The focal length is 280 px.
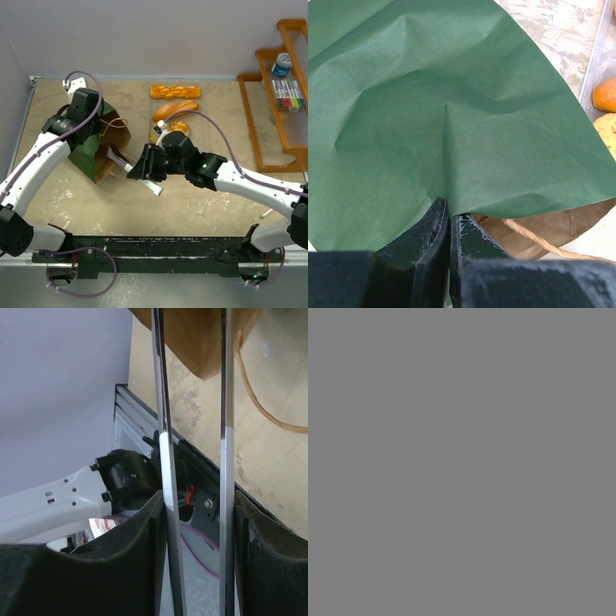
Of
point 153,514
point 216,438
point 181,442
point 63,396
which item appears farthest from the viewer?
point 63,396

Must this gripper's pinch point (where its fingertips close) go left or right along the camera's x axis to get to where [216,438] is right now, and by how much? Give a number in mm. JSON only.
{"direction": "right", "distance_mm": 68}

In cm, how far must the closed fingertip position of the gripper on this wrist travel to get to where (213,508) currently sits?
28.7

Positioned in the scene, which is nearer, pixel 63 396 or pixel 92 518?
pixel 92 518

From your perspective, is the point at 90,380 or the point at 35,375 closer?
the point at 35,375

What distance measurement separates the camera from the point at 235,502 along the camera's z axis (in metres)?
0.118

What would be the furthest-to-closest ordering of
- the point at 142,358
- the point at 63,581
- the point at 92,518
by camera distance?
the point at 142,358, the point at 92,518, the point at 63,581

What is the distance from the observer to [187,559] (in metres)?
0.526

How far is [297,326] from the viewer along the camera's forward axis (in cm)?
25.9

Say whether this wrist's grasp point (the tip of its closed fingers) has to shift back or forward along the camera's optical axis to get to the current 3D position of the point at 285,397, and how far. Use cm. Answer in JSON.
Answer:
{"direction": "forward", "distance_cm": 14.0}

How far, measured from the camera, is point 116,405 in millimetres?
689

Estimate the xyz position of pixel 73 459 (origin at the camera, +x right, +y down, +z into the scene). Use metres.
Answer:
(-0.192, -0.007, 0.729)

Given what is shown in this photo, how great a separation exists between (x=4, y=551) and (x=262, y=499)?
34.7cm

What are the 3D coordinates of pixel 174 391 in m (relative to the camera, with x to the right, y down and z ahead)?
(0.036, -0.120, 0.476)

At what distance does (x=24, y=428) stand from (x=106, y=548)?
615mm

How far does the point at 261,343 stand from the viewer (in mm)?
302

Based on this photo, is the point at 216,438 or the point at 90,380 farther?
the point at 90,380

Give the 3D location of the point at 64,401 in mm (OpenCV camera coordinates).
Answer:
(-188, -129, 638)

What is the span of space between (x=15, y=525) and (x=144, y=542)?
31.2 cm

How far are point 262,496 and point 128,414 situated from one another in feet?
1.279

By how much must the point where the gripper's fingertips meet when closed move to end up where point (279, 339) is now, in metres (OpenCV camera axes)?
(0.110, -0.151, 0.134)

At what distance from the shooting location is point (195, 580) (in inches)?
20.35

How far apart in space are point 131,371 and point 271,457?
38.7 centimetres

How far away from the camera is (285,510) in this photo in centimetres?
31.5

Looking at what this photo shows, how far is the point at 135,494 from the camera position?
0.391 metres

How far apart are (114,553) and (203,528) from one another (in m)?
0.412

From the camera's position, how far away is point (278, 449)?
307 millimetres
